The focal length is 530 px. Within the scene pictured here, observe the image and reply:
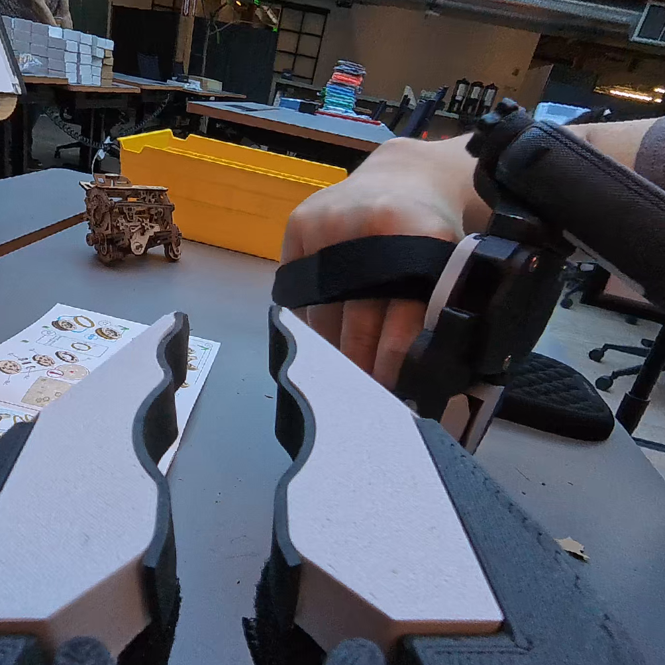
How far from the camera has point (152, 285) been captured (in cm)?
50.5

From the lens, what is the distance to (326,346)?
118 millimetres

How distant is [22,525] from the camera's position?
67mm

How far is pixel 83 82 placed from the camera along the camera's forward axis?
3.100 metres

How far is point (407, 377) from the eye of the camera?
194 millimetres

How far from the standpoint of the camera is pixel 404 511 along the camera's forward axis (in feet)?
0.259

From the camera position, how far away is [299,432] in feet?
0.322

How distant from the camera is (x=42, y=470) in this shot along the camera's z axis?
7.6cm

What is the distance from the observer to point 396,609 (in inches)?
2.58
